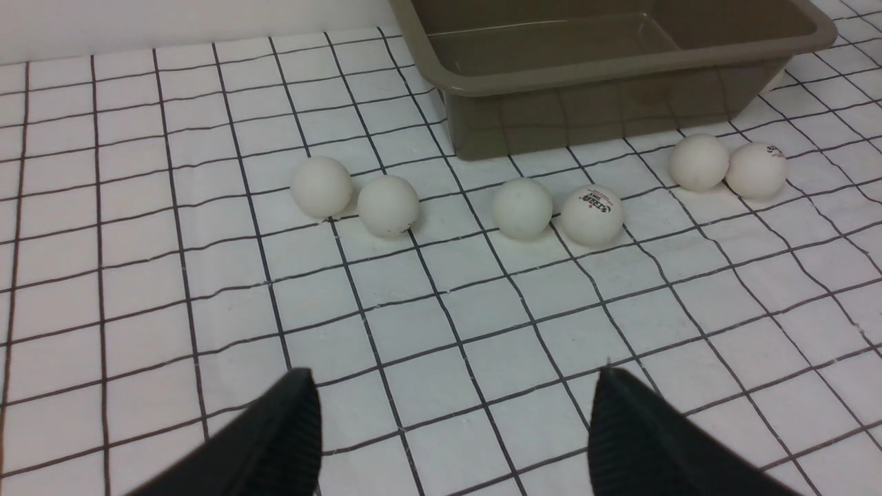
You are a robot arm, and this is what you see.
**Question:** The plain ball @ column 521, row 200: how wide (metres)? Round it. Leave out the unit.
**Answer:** 0.04

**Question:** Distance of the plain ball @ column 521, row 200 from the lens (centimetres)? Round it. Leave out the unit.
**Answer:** 40

